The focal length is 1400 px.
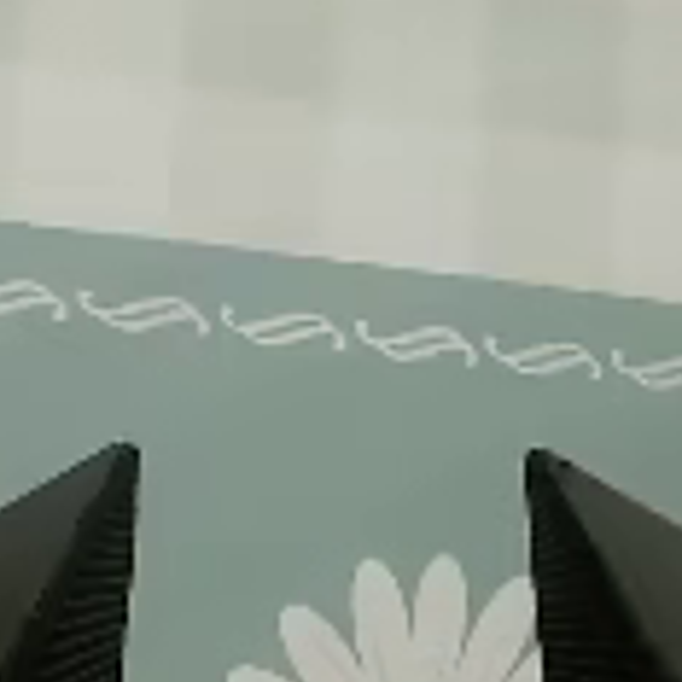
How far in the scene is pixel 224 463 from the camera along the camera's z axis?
35.8cm

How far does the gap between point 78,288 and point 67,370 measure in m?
0.02

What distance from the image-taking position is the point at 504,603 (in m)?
0.37

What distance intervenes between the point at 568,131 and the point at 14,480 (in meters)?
0.17

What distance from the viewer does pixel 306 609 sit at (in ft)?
1.18

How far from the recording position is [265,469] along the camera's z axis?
0.36 m

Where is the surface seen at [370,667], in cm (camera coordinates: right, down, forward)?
(0.8, 8.4, 36.3)

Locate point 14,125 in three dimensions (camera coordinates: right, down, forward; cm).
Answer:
(-8.2, -5.4, 35.1)

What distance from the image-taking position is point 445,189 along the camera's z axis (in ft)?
1.21

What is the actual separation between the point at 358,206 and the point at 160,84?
0.196ft

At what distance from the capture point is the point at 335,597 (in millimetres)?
361

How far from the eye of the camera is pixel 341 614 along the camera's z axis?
1.187ft

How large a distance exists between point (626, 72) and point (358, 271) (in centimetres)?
9.3

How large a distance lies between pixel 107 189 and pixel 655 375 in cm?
15.4

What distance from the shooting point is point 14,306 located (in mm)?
350

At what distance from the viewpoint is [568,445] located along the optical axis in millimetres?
374

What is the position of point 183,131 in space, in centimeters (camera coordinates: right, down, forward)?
(-4.0, -5.4, 35.8)

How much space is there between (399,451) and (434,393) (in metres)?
0.02
